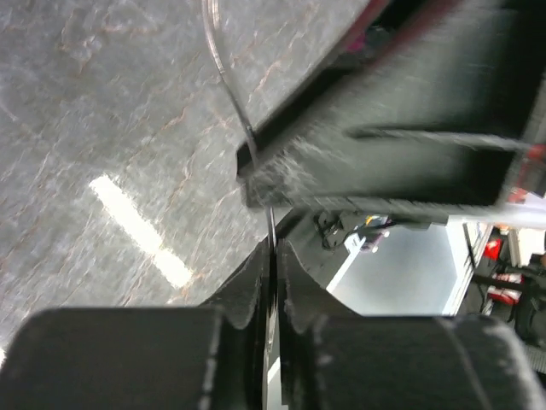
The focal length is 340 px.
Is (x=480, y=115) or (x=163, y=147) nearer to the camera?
(x=480, y=115)

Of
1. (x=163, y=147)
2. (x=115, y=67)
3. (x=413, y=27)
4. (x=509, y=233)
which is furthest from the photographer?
(x=509, y=233)

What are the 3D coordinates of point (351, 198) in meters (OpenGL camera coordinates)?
(0.024, 0.003, -0.108)

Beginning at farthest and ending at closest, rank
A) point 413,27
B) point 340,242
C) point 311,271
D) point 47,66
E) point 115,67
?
point 340,242 > point 311,271 > point 115,67 > point 47,66 > point 413,27

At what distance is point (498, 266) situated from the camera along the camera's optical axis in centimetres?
375.9

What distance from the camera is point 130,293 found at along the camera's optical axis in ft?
0.96

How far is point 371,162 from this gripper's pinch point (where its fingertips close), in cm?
6.4

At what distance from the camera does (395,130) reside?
0.10 metres

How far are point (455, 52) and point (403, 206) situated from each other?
46mm

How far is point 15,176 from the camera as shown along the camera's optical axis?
23.4 centimetres

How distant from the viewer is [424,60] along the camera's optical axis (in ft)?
0.30

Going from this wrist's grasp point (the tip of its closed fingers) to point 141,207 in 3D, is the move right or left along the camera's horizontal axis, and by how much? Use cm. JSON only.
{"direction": "left", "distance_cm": 12.0}

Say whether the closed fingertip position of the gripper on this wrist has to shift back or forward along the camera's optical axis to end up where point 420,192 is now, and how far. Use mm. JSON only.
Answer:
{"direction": "back", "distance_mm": 39}

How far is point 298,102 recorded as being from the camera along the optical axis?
105mm

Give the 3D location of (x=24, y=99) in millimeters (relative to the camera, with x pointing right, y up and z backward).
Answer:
(-180, 76, -234)

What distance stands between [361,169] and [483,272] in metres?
4.18

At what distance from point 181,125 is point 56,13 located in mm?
122

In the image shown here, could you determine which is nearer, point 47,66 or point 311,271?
point 47,66

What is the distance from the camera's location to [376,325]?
0.03m

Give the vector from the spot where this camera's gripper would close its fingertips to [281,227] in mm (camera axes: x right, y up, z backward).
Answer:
(6, -8, -270)

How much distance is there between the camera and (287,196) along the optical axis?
0.10m

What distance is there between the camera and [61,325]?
1.30 inches

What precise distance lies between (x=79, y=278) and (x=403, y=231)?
1.789 feet

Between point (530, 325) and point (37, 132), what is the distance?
4.22 m

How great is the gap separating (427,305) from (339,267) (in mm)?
364

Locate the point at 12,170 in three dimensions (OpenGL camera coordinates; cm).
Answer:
(-18.6, 2.5, -23.2)

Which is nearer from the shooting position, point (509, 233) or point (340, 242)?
point (340, 242)
